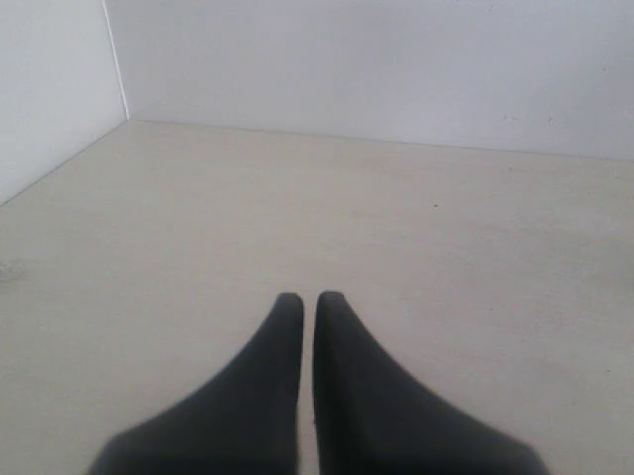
Depth estimate for the spot at pixel 151,254, please. (Unit: inches) Just the number.
=> 18.9
What is the depth value of the spot at pixel 348,104? (Unit: inches) Just the number.
=> 27.0
Which one is closer up, the spot at pixel 269,234 or the spot at pixel 402,147?
=> spot at pixel 269,234
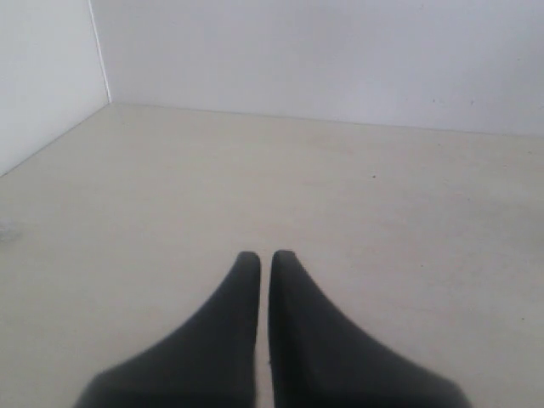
Depth estimate for the spot at pixel 480,109, please. (Unit: inches) Just the number.
=> 25.0
What is the depth value of the spot at pixel 121,335? (Unit: inches) Just the number.
=> 13.5
Which one is closer up, the spot at pixel 319,205 or the spot at pixel 470,307?
=> spot at pixel 470,307
